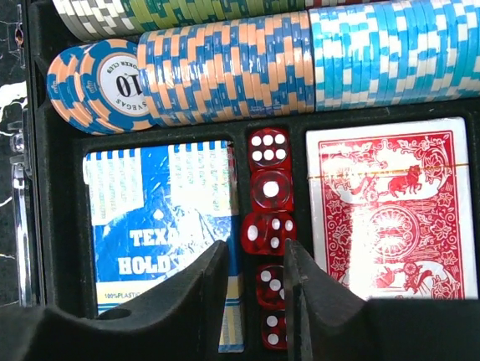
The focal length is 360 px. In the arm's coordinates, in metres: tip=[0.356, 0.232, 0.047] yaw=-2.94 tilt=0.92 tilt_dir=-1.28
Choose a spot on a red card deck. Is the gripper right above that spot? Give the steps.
Red card deck: pixel (390, 209)
Spot straight below the gripper: (254, 247)
Gap right in the picture ~ 0.056 m
Gap up in the picture ~ 0.015 m
Picture right, in the arm's axes = (cos(yaw), sin(yaw)) = (cos(-2.94), sin(-2.94)) = (-0.980, -0.200)
Picture up, in the arm's axes = (-sin(yaw), cos(yaw)) = (0.200, -0.980)
Move = gap right * picture right + gap up * picture up = 0.056 * (-0.980, -0.200) + 0.015 * (0.200, -0.980) = (-0.052, -0.026) m
Target = tip + move = (0.356, 0.232) + (-0.052, -0.026) = (0.304, 0.206) m
Distance to move = sqrt((-0.052)**2 + (-0.026)**2) = 0.058 m
Lined up (within 0.02 m)? 0.058 >= 0.02, so no
